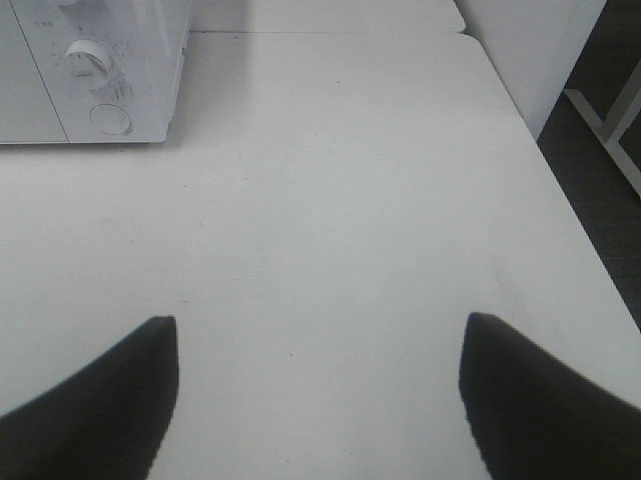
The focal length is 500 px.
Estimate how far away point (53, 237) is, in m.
0.444
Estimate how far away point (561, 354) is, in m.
0.396
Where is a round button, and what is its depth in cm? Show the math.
Position in the image: (110, 119)
Opposite edges: (90, 119), (130, 119)
Span in pixels = 130 - 90 = 40 px
True span ≈ 3.6 cm
Distance from the camera = focal length * true span / span in pixels = 500 * 3.6 / 40 = 45.0 cm
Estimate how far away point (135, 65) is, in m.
0.435
